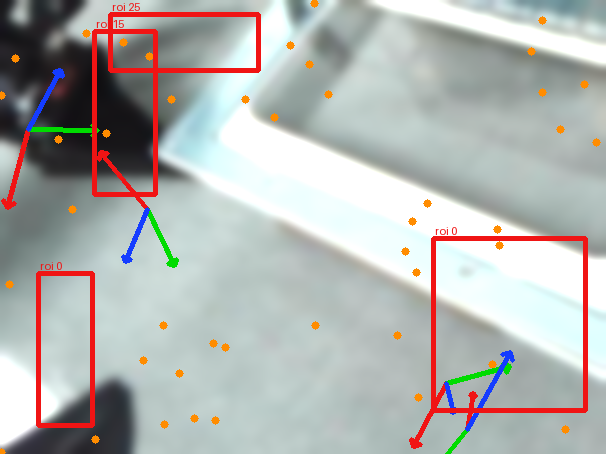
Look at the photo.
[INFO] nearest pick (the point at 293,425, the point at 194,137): the point at 293,425
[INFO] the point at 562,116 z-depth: 452 mm
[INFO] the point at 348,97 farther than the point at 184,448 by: 75 mm
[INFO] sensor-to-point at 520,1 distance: 462 mm
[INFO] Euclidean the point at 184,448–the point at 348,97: 205 mm
